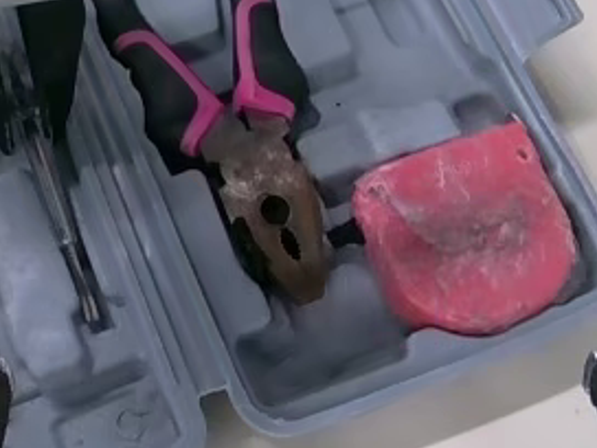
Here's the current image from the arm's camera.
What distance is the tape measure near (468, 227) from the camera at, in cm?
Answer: About 25 cm.
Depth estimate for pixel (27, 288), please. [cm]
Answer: It's 24 cm away.
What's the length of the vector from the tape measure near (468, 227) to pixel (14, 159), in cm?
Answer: approx 13 cm
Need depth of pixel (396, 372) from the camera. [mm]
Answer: Its depth is about 232 mm.
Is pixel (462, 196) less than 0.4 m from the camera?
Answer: yes
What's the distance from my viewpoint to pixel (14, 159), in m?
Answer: Looks like 0.26 m.
